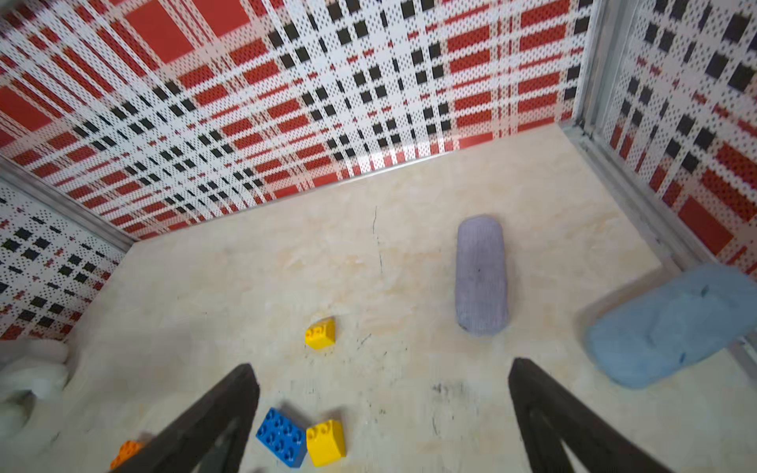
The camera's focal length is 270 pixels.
**What would the grey pouch at x=481, y=274 measure tip to tip in cm?**
16.0

**How wide does the hand have to open to take the grey pouch at x=481, y=274 in cm?**
6.2

**What's the distance between the light blue cloth at x=671, y=327 and the grey pouch at x=481, y=274 in cm?**
17.0

**Distance of the light blue cloth at x=671, y=327 from the lens in cm?**
24.5

**Could you estimate how far the grey pouch at x=481, y=274 is from the camera in cm?**
32.9

